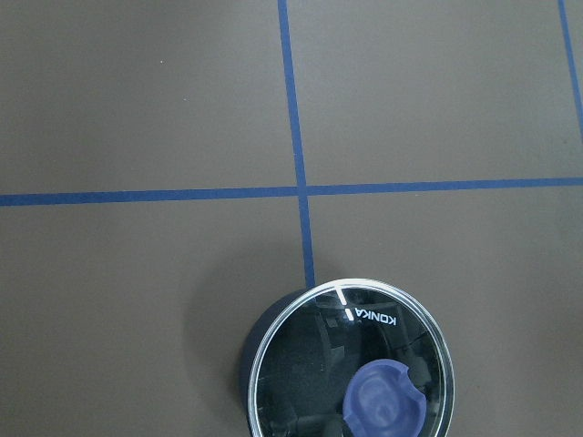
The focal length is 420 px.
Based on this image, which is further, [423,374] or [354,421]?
[423,374]

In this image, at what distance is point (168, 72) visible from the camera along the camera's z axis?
41.7 centimetres

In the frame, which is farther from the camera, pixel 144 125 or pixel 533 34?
pixel 533 34

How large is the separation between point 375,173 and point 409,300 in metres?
0.160

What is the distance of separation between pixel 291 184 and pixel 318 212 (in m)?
0.041

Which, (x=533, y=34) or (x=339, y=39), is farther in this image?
(x=533, y=34)

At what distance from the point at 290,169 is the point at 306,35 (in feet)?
0.503

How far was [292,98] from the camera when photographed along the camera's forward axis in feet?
1.472

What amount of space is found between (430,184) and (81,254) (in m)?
0.367

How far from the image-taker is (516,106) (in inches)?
20.73

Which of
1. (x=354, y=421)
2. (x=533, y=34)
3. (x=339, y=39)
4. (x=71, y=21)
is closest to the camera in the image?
(x=354, y=421)

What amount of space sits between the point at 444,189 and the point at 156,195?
31.4 cm

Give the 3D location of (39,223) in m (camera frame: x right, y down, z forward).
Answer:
(-0.221, 0.003, 0.370)

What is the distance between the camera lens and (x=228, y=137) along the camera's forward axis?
425 millimetres

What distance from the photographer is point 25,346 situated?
13.96 inches

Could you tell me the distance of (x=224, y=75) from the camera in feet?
1.417

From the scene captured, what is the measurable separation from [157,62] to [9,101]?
0.135m

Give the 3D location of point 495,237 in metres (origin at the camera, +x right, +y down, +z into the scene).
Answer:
(0.238, 0.020, 0.493)

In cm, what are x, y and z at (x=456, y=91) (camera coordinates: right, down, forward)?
(19.8, -15.4, 50.6)

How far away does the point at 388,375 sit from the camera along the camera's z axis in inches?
11.59

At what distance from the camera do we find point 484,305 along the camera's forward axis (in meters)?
0.477

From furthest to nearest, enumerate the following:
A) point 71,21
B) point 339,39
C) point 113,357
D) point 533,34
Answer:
point 533,34 → point 339,39 → point 71,21 → point 113,357

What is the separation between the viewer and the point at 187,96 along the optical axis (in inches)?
16.50
